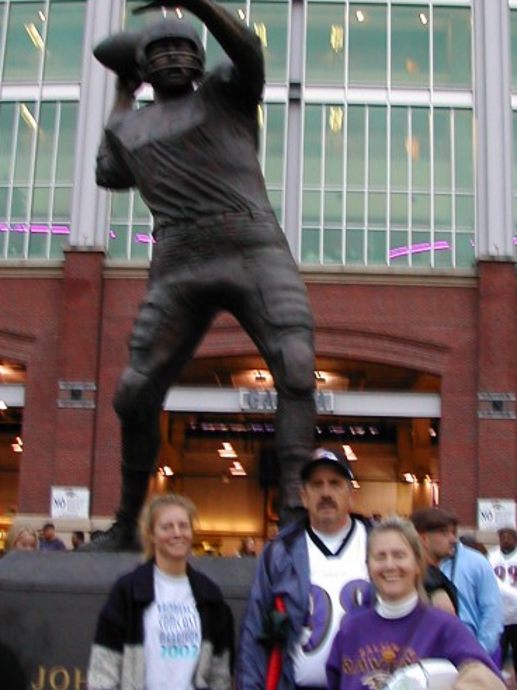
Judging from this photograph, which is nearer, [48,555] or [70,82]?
[48,555]

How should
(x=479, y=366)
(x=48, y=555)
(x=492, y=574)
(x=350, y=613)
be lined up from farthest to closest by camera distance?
(x=479, y=366), (x=492, y=574), (x=48, y=555), (x=350, y=613)

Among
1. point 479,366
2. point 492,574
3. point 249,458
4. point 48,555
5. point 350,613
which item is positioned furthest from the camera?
point 249,458

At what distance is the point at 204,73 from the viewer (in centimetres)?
512

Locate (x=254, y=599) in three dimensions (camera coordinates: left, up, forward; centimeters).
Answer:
(1, -86, 335)

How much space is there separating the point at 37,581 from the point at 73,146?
21.5m

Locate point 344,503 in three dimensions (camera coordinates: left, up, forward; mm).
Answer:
(-303, -556, 3451)

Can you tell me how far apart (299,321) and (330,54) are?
21270 millimetres

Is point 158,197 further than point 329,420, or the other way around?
point 329,420

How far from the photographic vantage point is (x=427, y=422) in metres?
26.0

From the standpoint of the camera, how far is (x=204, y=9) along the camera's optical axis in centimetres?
447

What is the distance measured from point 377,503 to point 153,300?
24042 mm

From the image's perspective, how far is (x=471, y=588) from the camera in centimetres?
532

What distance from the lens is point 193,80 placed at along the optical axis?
5.08 meters

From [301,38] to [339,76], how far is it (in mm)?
1355

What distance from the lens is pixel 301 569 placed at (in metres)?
3.35

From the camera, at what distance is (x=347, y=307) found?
23.3 meters

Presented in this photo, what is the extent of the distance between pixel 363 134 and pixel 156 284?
2009cm

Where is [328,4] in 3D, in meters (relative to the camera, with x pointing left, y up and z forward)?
(-1.75, 8.55, 24.93)

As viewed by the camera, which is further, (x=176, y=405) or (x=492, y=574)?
(x=176, y=405)

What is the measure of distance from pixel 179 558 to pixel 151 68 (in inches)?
110

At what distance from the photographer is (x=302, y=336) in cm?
470

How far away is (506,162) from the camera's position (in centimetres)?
2361
